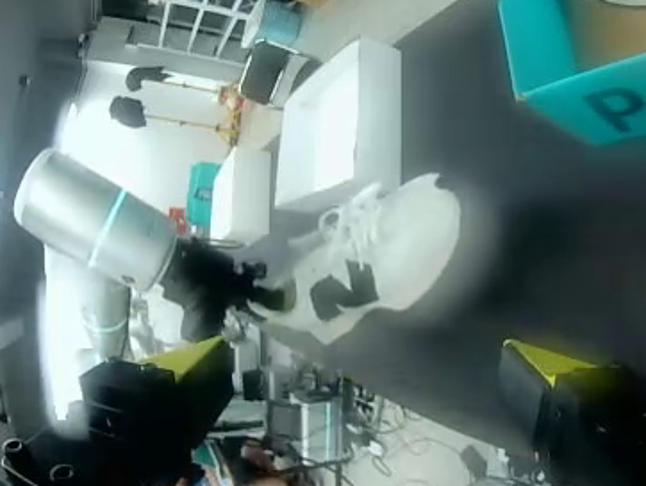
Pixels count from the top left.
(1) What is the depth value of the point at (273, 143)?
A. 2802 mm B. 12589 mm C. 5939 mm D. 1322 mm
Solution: D.
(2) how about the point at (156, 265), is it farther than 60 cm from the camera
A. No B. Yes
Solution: A.
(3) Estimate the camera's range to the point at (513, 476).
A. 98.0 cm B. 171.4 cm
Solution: A.
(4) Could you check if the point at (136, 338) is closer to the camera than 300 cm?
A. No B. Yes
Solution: B.
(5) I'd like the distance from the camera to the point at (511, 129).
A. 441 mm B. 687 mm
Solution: A.
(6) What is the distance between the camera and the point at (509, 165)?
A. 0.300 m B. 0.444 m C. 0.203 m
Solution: B.
